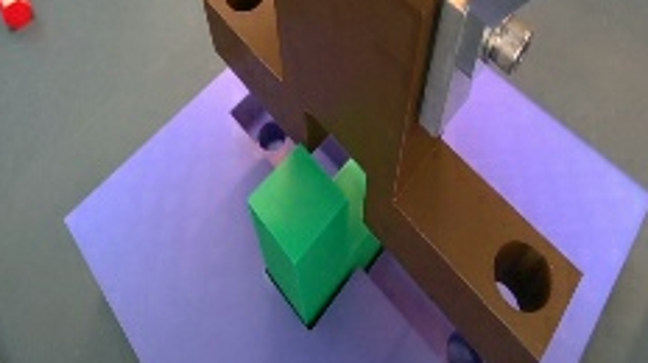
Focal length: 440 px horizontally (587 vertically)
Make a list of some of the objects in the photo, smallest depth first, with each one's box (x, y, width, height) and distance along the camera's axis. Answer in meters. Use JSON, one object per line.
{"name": "green block", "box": [249, 145, 100, 179], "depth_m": 0.178}
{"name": "green block", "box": [335, 159, 48, 115], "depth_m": 0.226}

